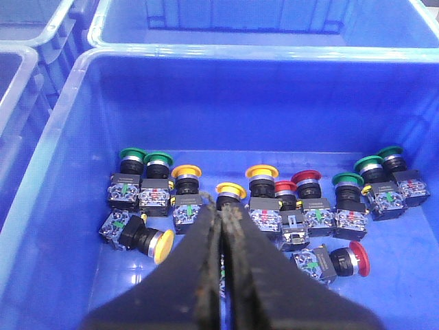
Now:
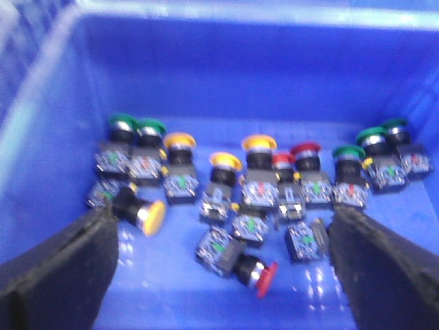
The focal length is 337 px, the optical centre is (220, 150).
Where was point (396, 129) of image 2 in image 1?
[391, 157]
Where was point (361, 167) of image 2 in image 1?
[361, 193]
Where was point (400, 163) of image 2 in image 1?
[397, 190]
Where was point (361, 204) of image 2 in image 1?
[362, 229]
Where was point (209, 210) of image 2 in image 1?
hidden
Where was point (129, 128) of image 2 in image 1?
[138, 160]
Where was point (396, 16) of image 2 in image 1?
[385, 53]
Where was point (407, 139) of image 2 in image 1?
[402, 166]
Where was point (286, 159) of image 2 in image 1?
[288, 187]
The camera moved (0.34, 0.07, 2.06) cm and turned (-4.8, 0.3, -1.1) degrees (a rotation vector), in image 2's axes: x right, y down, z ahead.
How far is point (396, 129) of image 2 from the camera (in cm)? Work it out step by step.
Same point in image 1: (391, 157)
Lens distortion: small
With the camera's turn undone = (391, 157) rotated by (4.8, -0.3, 1.1) degrees = (389, 132)
Disparity in x = 389 - 396 = -7 px, too small to triangulate
Estimated depth ≈ 42.8 cm
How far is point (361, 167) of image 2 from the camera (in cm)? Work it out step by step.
Same point in image 1: (361, 193)
Lens distortion: small
With the camera's turn undone = (361, 193) rotated by (4.8, -0.3, 1.1) degrees = (357, 167)
Disparity in x = 357 - 361 = -4 px, too small to triangulate
Estimated depth ≈ 40.8 cm
